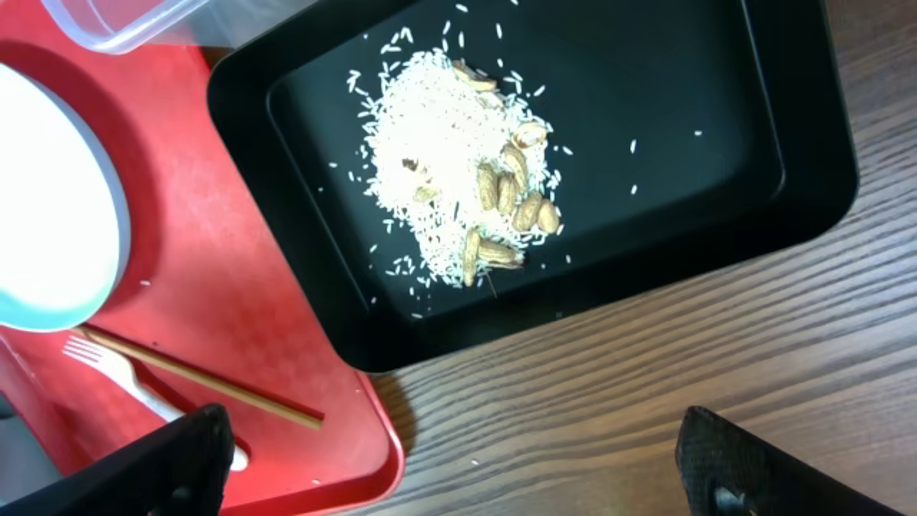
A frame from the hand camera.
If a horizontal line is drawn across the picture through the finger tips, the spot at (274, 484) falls below it.
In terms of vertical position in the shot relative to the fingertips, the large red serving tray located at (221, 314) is further up.
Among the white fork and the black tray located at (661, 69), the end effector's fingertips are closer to the black tray.
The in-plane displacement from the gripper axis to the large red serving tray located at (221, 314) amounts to 164 millimetres left and 100 millimetres down.
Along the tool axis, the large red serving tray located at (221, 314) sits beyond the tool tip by 205 millimetres.
